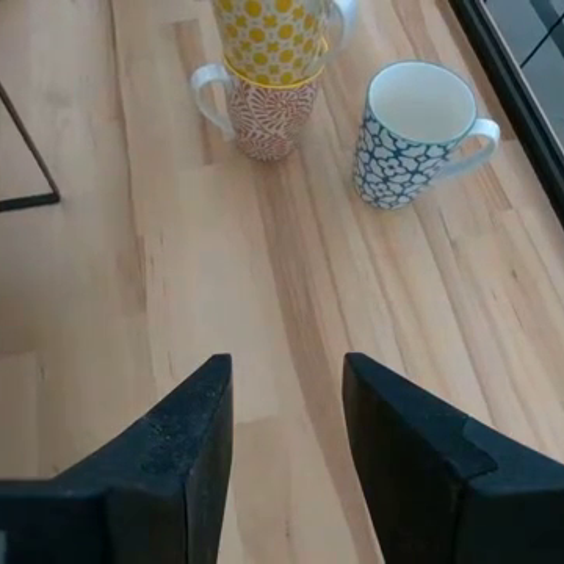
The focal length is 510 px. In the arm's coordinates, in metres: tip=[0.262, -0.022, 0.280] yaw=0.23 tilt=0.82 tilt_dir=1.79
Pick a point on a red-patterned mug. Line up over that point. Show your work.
Red-patterned mug: at (265, 119)
Going straight down, the gripper lands at: (255, 493)
Offset right in the picture: about 0.007 m
Offset up in the picture: about 0.288 m
Picture right, in the arm's axes = (cos(yaw), sin(yaw)) = (cos(0.23), sin(0.23)) = (0.974, 0.228)
Picture up, in the arm's axes = (-sin(yaw), cos(yaw)) = (-0.228, 0.974)
Move = offset right * picture right + offset up * picture up = 0.007 * (0.974, 0.228) + 0.288 * (-0.228, 0.974) = (-0.059, 0.282) m
Target = tip + move = (0.262, -0.022) + (-0.059, 0.282) = (0.203, 0.260) m
Length of the move = sqrt((-0.059)^2 + 0.282^2) = 0.288 m
Lined up before moving (within 0.02 m)? 0.288 >= 0.02, so no
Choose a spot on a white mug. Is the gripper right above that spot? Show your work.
White mug: at (422, 116)
Going straight down, the gripper lands at: (255, 493)
Offset right in the picture: about 0.132 m
Offset up in the picture: about 0.275 m
Picture right, in the arm's axes = (cos(yaw), sin(yaw)) = (cos(0.23), sin(0.23)) = (0.974, 0.228)
Picture up, in the arm's axes = (-sin(yaw), cos(yaw)) = (-0.228, 0.974)
Move = offset right * picture right + offset up * picture up = 0.132 * (0.974, 0.228) + 0.275 * (-0.228, 0.974) = (0.066, 0.298) m
Target = tip + move = (0.262, -0.022) + (0.066, 0.298) = (0.328, 0.276) m
Length of the move = sqrt(0.066^2 + 0.298^2) = 0.305 m
Lined up (within 0.02 m)? 0.305 >= 0.02, so no
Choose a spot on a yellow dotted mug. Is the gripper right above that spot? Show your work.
Yellow dotted mug: at (271, 28)
Going straight down, the gripper lands at: (255, 493)
Offset right in the picture: about 0.007 m
Offset up in the picture: about 0.285 m
Picture right, in the arm's axes = (cos(yaw), sin(yaw)) = (cos(0.23), sin(0.23)) = (0.974, 0.228)
Picture up, in the arm's axes = (-sin(yaw), cos(yaw)) = (-0.228, 0.974)
Move = offset right * picture right + offset up * picture up = 0.007 * (0.974, 0.228) + 0.285 * (-0.228, 0.974) = (-0.058, 0.279) m
Target = tip + move = (0.262, -0.022) + (-0.058, 0.279) = (0.204, 0.257) m
Length of the move = sqrt((-0.058)^2 + 0.279^2) = 0.285 m
Lined up (within 0.02 m)? 0.285 >= 0.02, so no
